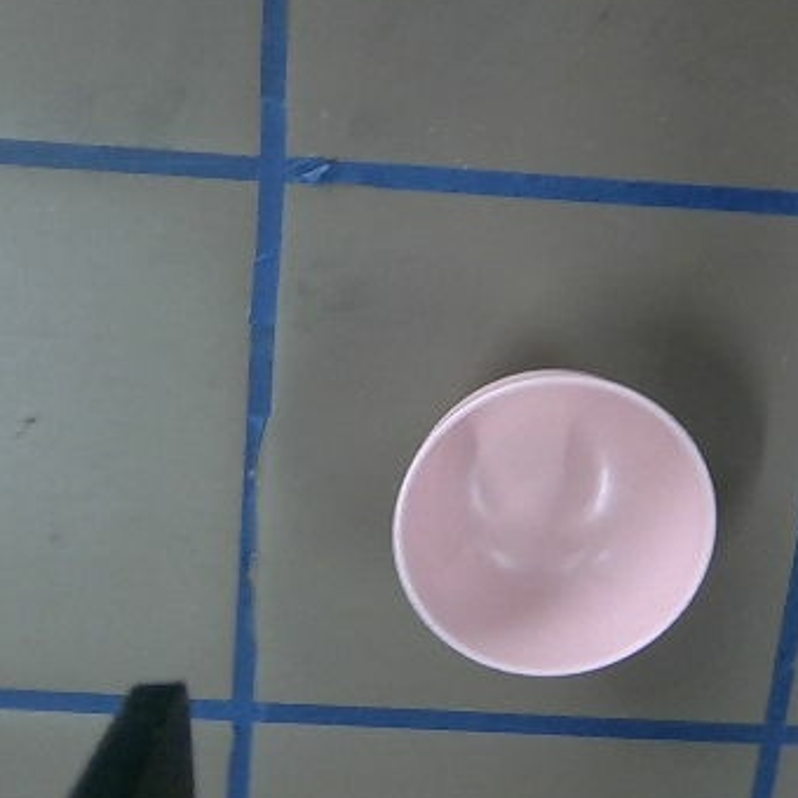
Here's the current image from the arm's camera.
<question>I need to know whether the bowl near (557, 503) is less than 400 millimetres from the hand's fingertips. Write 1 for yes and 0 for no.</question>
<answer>1</answer>
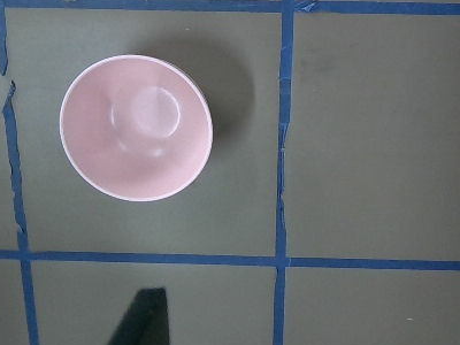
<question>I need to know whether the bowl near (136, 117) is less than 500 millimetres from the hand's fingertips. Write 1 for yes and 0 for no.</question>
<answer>1</answer>
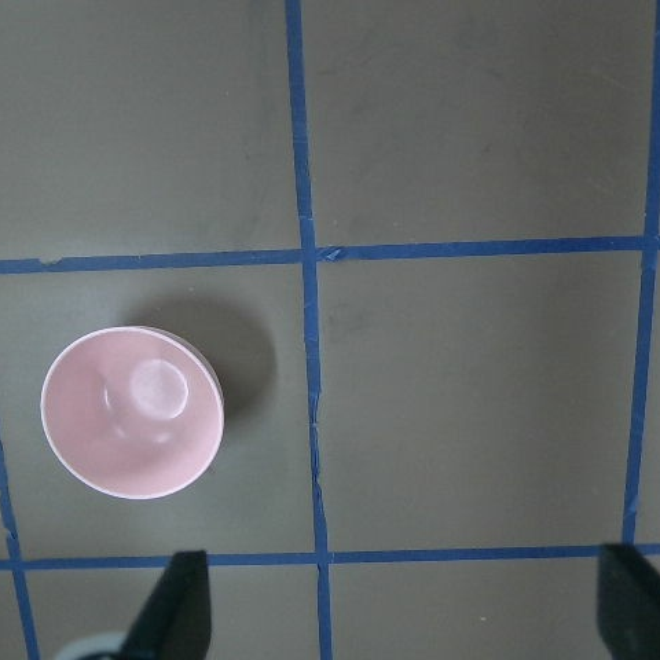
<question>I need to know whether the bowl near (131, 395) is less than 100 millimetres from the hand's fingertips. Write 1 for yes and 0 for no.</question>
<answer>0</answer>
